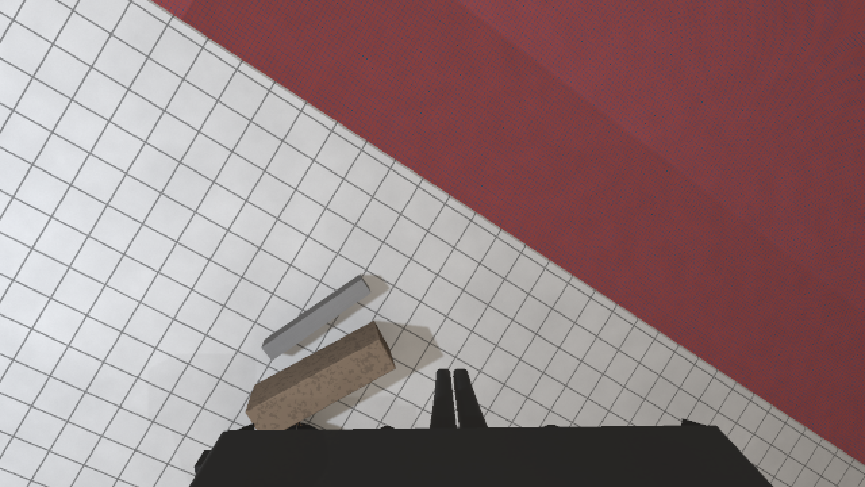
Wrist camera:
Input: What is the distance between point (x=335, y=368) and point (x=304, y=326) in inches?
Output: 2
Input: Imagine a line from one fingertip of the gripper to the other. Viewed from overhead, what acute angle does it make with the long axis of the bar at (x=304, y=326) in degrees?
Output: 33
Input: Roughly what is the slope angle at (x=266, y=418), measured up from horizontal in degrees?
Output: 0
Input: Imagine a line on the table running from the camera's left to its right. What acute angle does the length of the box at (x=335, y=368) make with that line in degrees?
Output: 26
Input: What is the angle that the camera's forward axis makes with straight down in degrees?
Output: 14
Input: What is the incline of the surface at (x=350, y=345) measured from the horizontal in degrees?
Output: 90
